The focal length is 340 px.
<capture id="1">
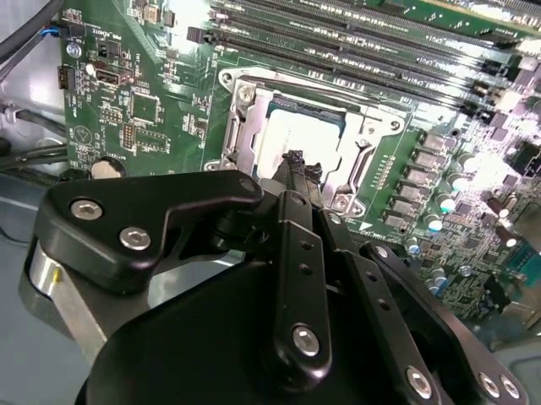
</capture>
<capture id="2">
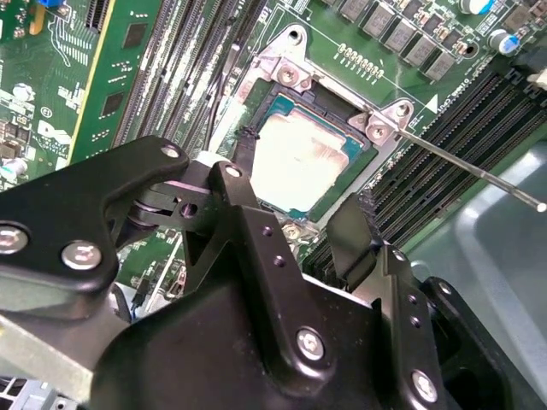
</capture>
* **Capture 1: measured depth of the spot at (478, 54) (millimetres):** 156
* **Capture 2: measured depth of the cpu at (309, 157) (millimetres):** 155
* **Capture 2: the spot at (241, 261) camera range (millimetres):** 78
